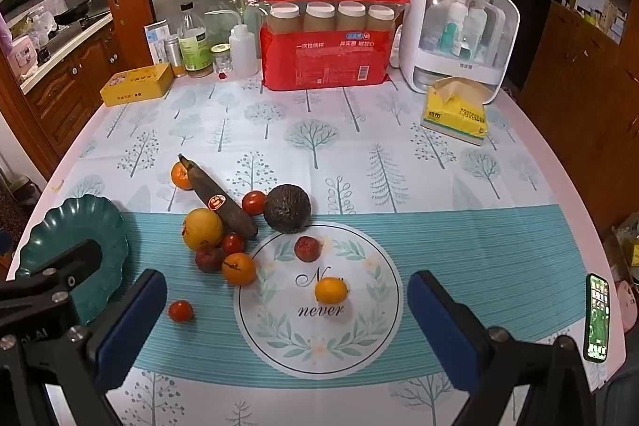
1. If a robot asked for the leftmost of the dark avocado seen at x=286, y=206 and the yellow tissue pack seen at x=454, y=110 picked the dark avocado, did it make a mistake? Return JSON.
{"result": "no"}
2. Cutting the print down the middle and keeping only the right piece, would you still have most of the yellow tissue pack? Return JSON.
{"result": "yes"}
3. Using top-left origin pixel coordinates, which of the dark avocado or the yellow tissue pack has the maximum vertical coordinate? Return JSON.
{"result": "the dark avocado"}
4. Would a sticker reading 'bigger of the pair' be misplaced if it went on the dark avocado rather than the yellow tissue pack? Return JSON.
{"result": "yes"}
